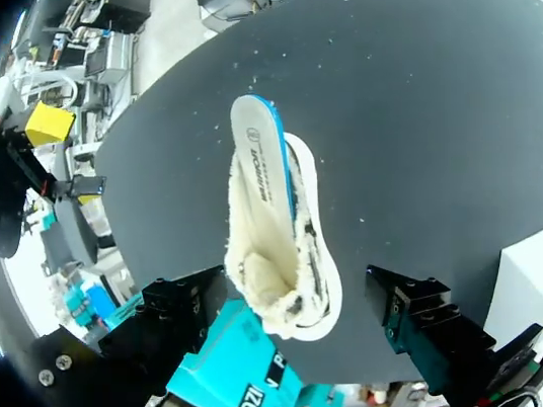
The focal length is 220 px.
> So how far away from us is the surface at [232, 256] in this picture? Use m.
0.18
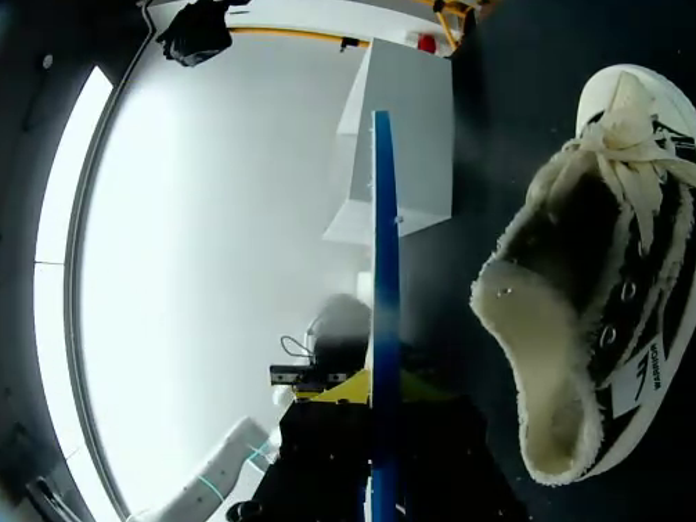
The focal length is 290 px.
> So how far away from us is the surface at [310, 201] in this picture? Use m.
1.57
